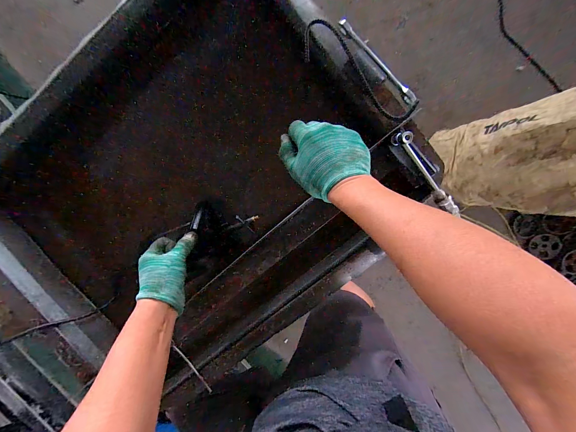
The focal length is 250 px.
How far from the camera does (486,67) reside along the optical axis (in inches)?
40.13

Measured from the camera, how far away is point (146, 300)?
0.349 meters

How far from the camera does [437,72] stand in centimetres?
110.0

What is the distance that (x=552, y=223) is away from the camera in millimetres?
1031

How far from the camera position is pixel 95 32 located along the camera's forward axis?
0.411 meters

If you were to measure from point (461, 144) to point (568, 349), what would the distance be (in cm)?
100.1

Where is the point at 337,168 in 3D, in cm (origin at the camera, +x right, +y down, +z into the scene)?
(6.4, -6.1, 32.1)

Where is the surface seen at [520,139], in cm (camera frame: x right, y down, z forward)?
(68.1, -22.3, 72.9)

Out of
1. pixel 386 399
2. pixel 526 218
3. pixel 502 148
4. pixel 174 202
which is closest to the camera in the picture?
pixel 386 399

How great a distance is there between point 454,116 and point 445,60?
240mm

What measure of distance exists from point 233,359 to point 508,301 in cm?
44.7

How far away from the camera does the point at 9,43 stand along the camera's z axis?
118.3cm

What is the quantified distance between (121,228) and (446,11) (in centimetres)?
140.7

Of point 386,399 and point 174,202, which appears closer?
point 386,399

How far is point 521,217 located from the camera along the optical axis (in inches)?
42.07

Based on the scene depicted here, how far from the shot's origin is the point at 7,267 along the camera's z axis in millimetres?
485

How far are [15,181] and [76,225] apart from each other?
0.429ft

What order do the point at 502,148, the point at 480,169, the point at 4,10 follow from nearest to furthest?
1. the point at 502,148
2. the point at 480,169
3. the point at 4,10

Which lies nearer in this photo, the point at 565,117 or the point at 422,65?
the point at 565,117

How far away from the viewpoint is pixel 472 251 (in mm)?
191

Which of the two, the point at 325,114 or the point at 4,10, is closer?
the point at 325,114

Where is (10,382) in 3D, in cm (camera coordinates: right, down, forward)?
(-56.4, 33.8, 50.5)
